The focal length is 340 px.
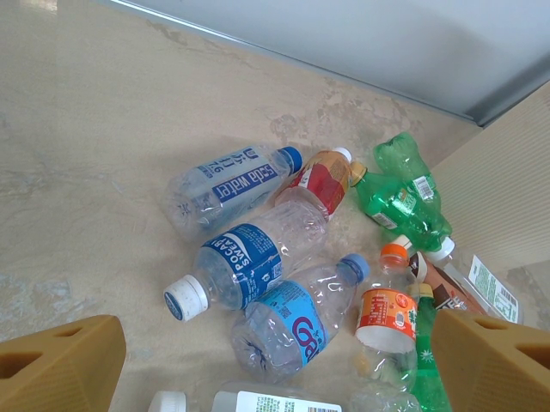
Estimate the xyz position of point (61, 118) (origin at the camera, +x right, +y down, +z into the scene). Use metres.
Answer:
(-0.197, -0.081, 0.311)

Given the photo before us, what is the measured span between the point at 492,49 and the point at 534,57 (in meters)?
0.138

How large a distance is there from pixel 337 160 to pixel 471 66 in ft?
2.022

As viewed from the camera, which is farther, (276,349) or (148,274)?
(148,274)

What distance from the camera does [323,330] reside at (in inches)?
11.36

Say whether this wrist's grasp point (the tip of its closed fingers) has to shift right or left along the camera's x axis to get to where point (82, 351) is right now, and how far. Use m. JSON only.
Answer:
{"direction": "left", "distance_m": 0.044}

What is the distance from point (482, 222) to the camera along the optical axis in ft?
1.599

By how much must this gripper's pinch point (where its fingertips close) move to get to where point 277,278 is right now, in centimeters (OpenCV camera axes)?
(0.4, 2.9, 19.2)

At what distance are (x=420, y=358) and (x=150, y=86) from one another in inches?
16.25

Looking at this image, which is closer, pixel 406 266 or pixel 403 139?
pixel 406 266

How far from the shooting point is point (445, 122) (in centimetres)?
74.7

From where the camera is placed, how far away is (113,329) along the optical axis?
0.090 metres

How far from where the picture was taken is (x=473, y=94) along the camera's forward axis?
34.42 inches

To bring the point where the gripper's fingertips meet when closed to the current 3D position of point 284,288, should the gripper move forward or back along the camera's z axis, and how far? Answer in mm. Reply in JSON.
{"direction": "forward", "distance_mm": 197}

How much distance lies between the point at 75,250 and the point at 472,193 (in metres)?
0.518

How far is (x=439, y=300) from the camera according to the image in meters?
0.392

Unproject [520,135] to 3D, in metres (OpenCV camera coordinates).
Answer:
(0.335, -0.093, 0.446)

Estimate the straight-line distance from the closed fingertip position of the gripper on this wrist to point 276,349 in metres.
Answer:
0.186

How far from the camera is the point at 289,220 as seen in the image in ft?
1.035

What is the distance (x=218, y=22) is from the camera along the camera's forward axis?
0.570 meters

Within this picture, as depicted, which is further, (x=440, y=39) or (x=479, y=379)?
(x=440, y=39)

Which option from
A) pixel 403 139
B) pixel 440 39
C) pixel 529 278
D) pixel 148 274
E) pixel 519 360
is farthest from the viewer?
pixel 440 39

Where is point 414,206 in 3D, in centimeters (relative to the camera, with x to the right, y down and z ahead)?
(18.1, 0.3, 42.3)

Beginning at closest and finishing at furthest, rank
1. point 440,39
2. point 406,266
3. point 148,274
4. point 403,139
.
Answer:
point 148,274, point 406,266, point 403,139, point 440,39

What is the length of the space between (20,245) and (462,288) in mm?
453

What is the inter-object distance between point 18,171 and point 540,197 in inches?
22.47

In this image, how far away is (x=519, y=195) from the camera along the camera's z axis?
0.443m
